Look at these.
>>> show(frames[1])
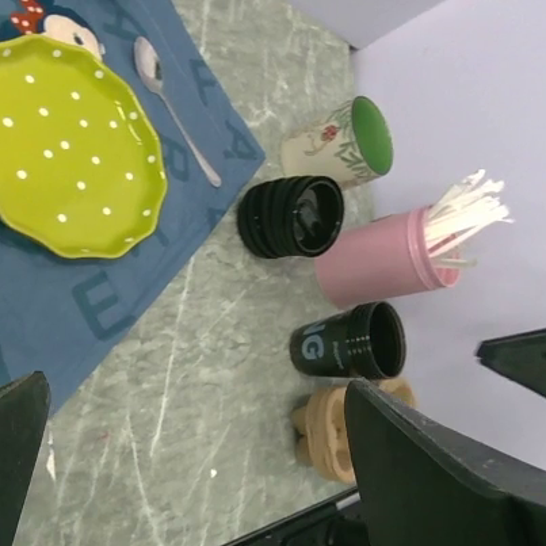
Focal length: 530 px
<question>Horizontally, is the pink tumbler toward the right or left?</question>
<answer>Right.</answer>
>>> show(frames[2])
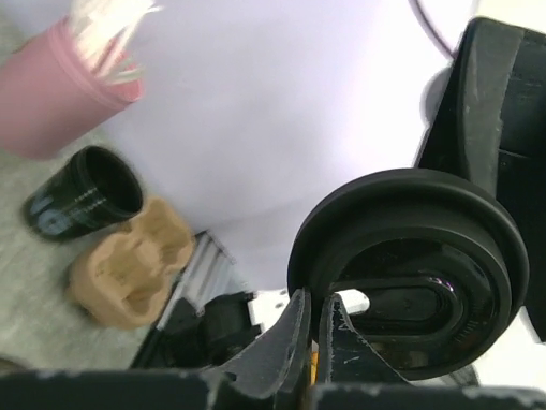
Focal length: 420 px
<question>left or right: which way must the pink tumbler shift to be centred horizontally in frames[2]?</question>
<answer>Right.</answer>
